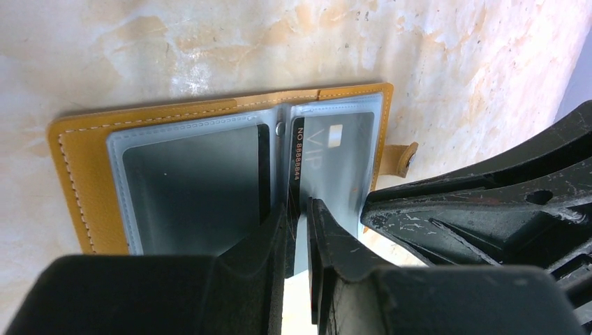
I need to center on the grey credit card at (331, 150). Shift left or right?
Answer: Right.
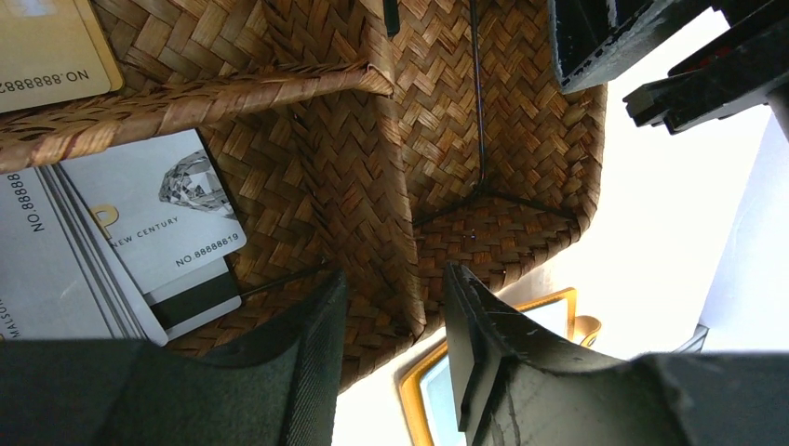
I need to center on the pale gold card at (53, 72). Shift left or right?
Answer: Left.
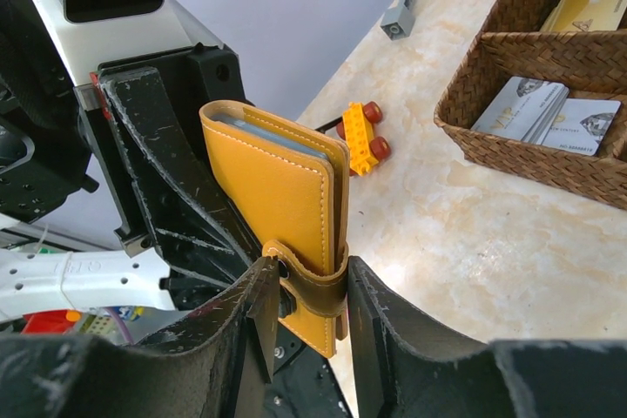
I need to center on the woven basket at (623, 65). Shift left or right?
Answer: Right.
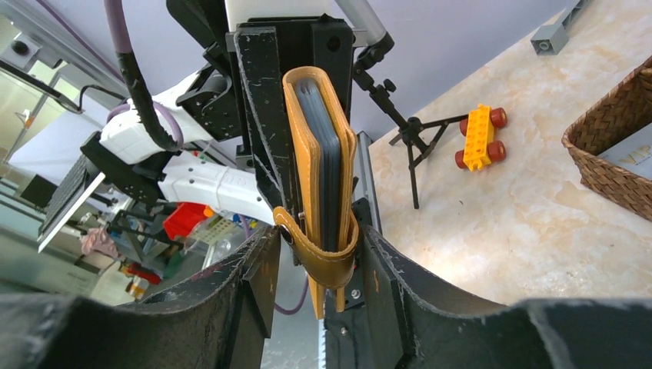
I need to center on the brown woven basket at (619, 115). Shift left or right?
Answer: Right.
